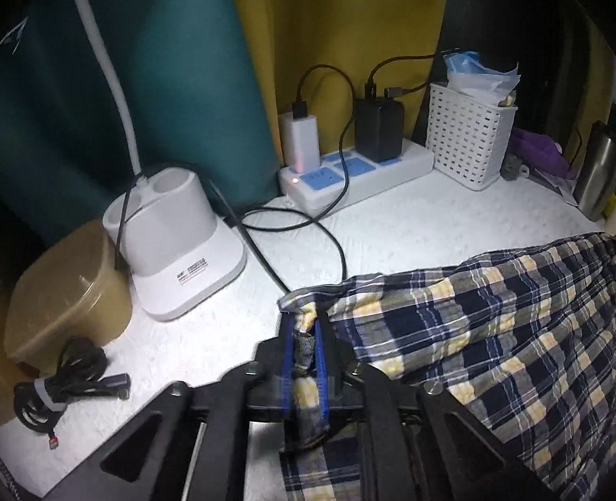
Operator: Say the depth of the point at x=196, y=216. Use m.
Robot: about 0.19 m
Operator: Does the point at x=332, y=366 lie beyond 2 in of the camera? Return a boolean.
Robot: true
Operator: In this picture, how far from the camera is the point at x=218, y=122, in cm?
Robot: about 16 cm
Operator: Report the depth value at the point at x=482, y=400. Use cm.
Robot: about 10 cm
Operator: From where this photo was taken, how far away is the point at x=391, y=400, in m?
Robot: about 0.06 m
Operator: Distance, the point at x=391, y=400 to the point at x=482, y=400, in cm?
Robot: about 10 cm
